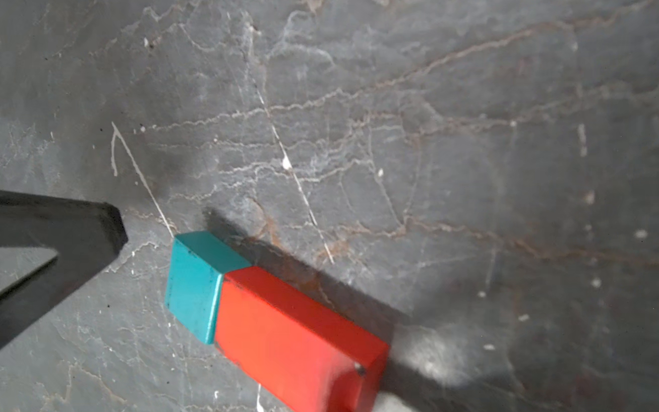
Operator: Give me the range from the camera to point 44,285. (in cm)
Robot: ~11.5 cm
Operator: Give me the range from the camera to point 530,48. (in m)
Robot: ~0.073 m
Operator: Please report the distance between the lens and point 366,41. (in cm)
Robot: ~9.7 cm
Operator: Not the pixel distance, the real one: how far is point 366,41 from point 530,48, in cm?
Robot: ~4.2 cm
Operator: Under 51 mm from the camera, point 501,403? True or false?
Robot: false
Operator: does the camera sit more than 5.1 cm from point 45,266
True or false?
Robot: true
